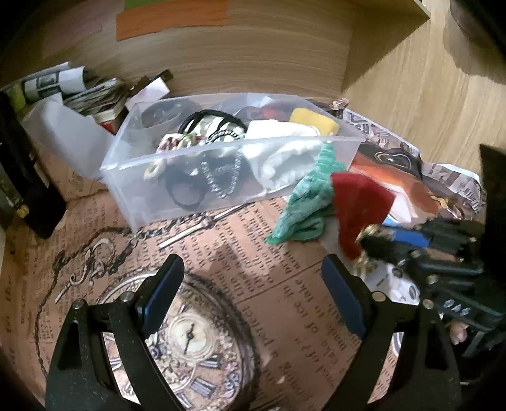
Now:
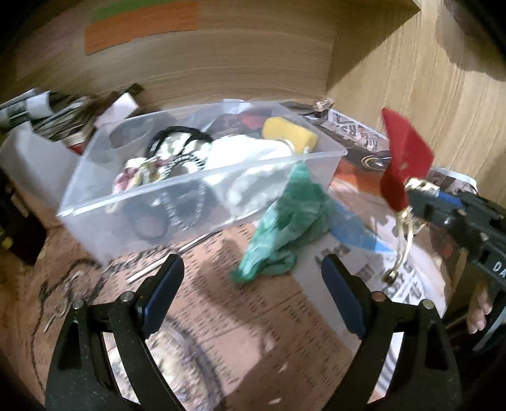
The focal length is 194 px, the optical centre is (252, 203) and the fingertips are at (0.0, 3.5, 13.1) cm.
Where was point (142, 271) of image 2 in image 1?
[176, 237]
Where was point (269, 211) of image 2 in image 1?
[301, 183]
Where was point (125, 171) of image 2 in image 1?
[167, 140]
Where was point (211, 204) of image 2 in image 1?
[244, 179]
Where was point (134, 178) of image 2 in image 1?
[177, 146]
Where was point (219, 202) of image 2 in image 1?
[254, 176]
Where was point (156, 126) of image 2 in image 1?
[184, 112]
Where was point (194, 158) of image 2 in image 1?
[232, 133]
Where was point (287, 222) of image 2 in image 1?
[317, 192]
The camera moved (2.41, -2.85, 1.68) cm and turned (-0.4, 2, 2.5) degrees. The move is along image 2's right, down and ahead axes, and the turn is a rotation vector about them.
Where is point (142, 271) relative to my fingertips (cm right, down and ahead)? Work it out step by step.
In image 1: (176, 237)
Lens distortion: too large to triangulate
Estimated depth ≈ 14.7 cm
Right of the camera ≈ -9.9 cm
Down from the camera ≈ 6.1 cm
Offset = (right, down, depth) - fingertips = (-9.9, 6.1, 14.7) - (0.0, 3.5, 13.1) = (-9.9, 2.6, 1.6) cm
Is that point where the fingertips would close? no
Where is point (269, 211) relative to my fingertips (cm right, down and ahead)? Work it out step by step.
In image 1: (301, 183)
Lens distortion: small
Without the rotation = (301, 183) rotated by (0.4, -2, -2.5) degrees = (293, 180)
Parallax in y = 180 - 211 = -31 px
Pixels from centre = 180 - 203 = -23 px
Depth = (focal length × move down - pixels from centre × move ahead) / parallax = (194 × (-2.85) - (-23) × 1.68) / (-31) = (-552.9 - (-38.64)) / (-31) = -514.26 / (-31) = 16.6 cm
Right of the camera = (x - centre x) × depth / focal length = (269 - 252) × 16.6 / 194 = 1.5 cm
Down from the camera = (y - centre y) × depth / focal length = (211 - 203) × 16.6 / 194 = 0.7 cm
Offset = (right, down, depth) - fingertips = (1.5, 0.7, 16.6) - (0.0, 3.5, 13.1) = (1.5, -2.8, 3.5) cm
Is that point where the fingertips would close? no
